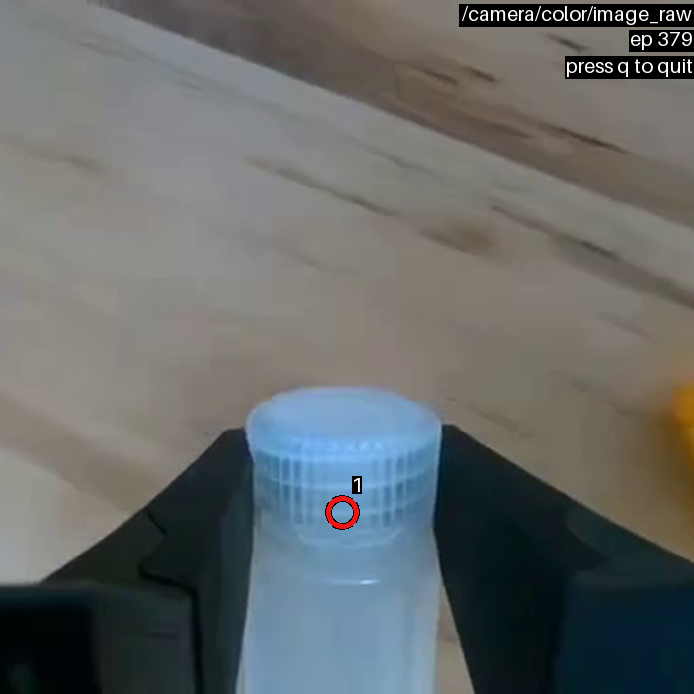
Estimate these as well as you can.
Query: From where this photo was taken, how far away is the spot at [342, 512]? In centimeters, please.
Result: 10 centimetres
